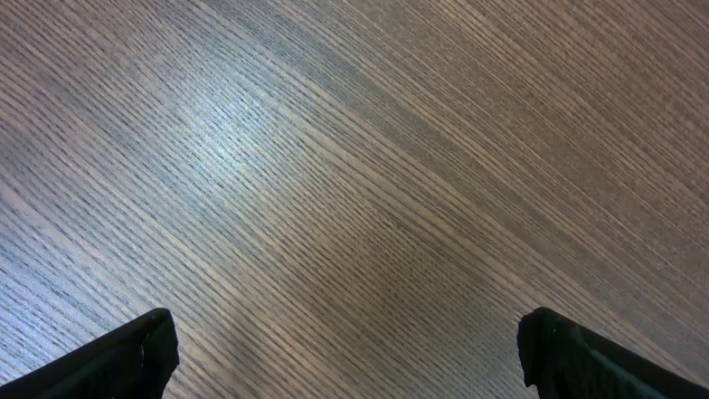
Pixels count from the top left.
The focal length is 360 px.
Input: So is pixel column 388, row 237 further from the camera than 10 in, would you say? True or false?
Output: false
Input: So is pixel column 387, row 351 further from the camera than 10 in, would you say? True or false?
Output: false
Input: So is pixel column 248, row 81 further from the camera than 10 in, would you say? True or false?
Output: false
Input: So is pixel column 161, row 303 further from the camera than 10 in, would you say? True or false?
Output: false
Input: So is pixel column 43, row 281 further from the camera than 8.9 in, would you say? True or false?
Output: false
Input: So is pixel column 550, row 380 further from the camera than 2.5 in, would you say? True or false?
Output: true
